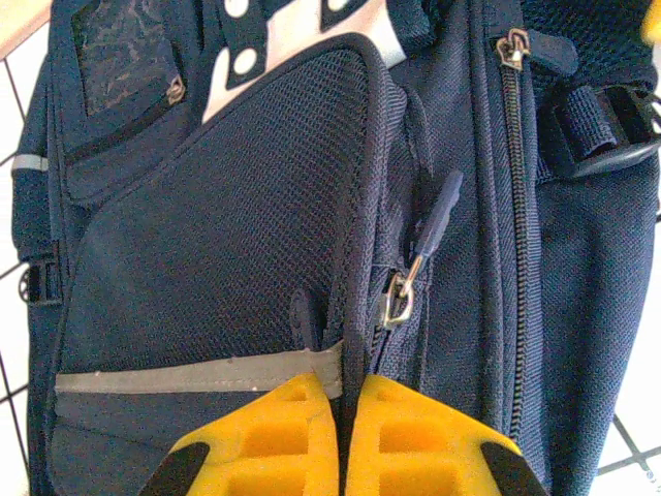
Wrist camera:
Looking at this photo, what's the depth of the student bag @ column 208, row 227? 14.6cm.
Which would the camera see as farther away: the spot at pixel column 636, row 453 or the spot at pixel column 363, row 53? The spot at pixel column 636, row 453.
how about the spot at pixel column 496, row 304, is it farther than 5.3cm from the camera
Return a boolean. True
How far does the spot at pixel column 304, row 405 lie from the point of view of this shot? 7.6cm.
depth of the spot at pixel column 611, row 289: 13.4cm.
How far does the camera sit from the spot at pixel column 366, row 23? 14.8cm.
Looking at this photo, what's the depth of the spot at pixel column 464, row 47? 13.7cm.
